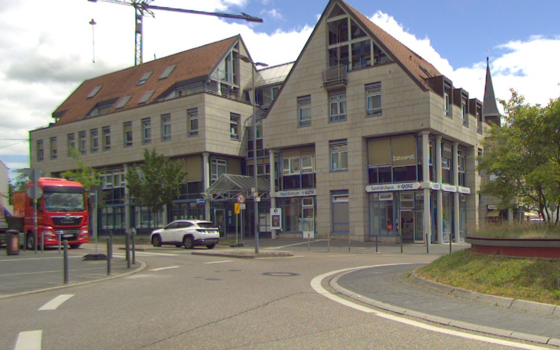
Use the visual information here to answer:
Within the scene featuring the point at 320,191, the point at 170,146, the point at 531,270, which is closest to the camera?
the point at 531,270

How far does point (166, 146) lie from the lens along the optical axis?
135 ft

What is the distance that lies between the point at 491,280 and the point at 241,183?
92.4ft

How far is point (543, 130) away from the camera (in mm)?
11690

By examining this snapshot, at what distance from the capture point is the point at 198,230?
90.9 feet

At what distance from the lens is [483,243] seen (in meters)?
11.4

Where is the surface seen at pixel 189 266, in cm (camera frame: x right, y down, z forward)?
(-262, 260, 1453)

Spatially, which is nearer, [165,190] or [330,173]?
[330,173]

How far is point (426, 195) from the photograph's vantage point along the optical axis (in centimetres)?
2974

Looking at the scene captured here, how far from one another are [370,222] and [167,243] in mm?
13562

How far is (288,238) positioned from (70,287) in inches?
864

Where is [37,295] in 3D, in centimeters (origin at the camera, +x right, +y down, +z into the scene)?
(-432, 210, 923)

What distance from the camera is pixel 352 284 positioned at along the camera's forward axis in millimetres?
10446

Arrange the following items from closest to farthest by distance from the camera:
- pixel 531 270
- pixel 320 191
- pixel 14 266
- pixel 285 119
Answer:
1. pixel 531 270
2. pixel 14 266
3. pixel 320 191
4. pixel 285 119

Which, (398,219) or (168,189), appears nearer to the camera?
(398,219)

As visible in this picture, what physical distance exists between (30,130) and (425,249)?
148 feet

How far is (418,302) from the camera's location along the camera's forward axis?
8286 millimetres

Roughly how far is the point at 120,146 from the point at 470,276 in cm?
3957

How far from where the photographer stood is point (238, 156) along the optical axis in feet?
139

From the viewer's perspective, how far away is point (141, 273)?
496 inches

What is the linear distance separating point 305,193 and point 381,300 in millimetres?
27626

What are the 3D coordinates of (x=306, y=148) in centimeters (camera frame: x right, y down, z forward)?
(203, -183, 3596)

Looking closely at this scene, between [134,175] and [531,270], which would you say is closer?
[531,270]
